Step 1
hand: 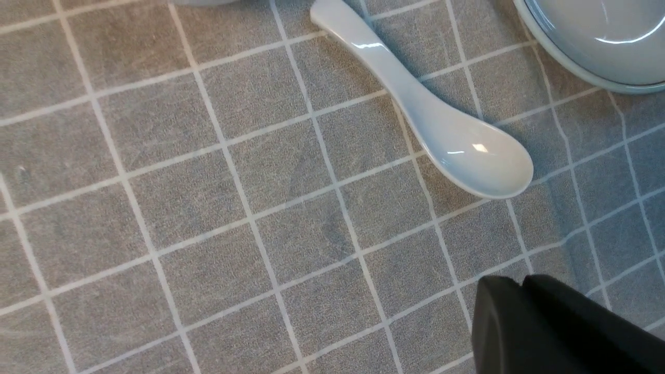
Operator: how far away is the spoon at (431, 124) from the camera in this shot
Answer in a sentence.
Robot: The spoon at (431, 124) appears at a camera distance of 258 millimetres.
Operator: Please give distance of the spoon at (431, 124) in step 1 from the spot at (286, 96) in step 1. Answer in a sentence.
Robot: Between the spoon at (431, 124) in step 1 and the spot at (286, 96) in step 1, the distance is 81 millimetres.
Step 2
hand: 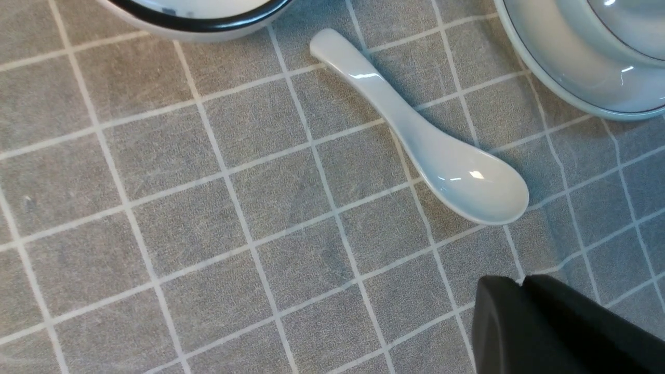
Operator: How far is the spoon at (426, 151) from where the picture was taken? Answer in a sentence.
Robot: Measured from the camera, the spoon at (426, 151) is 264 millimetres away.
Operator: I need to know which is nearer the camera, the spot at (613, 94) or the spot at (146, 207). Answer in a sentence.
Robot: In the comparison between the spot at (613, 94) and the spot at (146, 207), the closer to the camera is the spot at (146, 207).
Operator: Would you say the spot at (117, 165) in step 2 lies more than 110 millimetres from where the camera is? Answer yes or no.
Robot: yes
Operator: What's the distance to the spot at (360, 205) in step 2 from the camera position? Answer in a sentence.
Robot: In camera coordinates, the spot at (360, 205) in step 2 has a depth of 261 millimetres.
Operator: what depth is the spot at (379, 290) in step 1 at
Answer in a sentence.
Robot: From the lens, the spot at (379, 290) in step 1 is about 256 millimetres away.
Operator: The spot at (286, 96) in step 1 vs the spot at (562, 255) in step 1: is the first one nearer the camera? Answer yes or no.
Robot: yes
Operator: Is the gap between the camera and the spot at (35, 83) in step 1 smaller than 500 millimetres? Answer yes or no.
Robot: yes
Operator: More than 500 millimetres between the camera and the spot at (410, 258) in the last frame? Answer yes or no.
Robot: no
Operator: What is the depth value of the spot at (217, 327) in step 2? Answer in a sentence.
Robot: The z-distance from the camera to the spot at (217, 327) in step 2 is 234 millimetres.
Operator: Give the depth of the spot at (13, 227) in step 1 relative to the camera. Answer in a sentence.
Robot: The spot at (13, 227) in step 1 sits 210 millimetres from the camera.
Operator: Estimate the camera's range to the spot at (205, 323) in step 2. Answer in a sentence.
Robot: The z-distance from the camera to the spot at (205, 323) in step 2 is 233 millimetres.
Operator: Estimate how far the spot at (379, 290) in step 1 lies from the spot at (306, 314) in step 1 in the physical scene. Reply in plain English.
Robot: Straight-line distance, the spot at (306, 314) in step 1 to the spot at (379, 290) in step 1: 42 millimetres.
